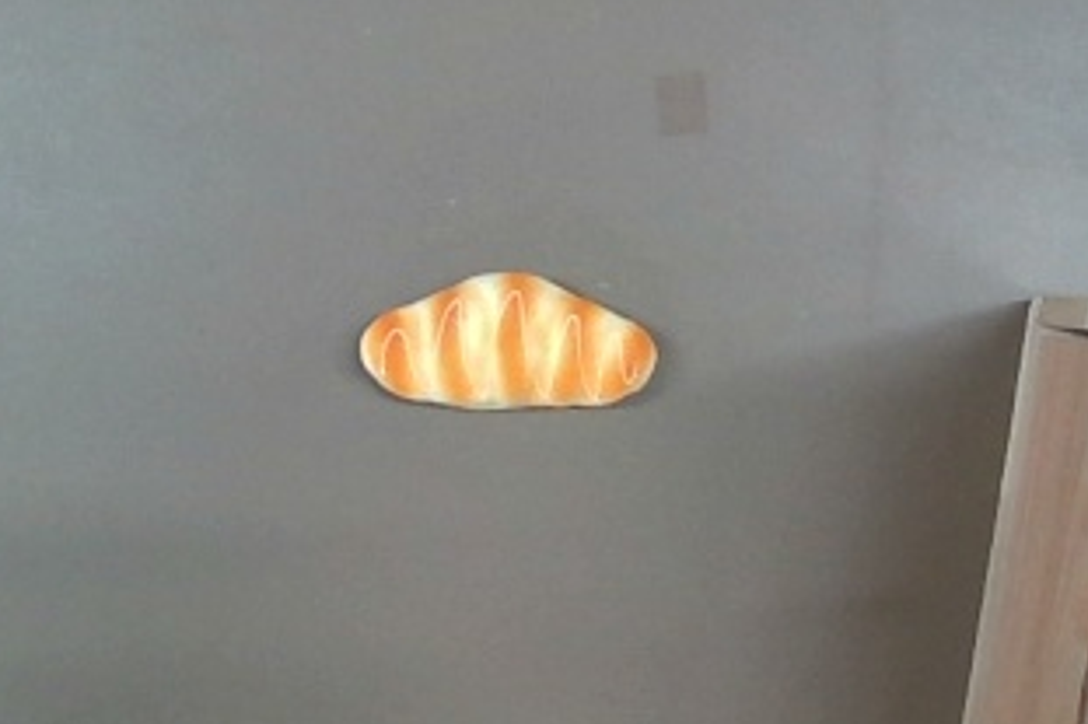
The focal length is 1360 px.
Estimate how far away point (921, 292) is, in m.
0.655
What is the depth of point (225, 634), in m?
0.661
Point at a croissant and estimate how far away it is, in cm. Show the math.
Position in the image: (509, 351)
Opposite edges: (358, 347), (648, 335)
Apparent span = sqrt((648 - 358)**2 + (347 - 335)**2) = 290 px
Physical span ~ 13.4 cm
Distance = focal length * physical span / apparent span = 1360 * 13.4 / 290 = 62.8 cm
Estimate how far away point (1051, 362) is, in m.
0.618
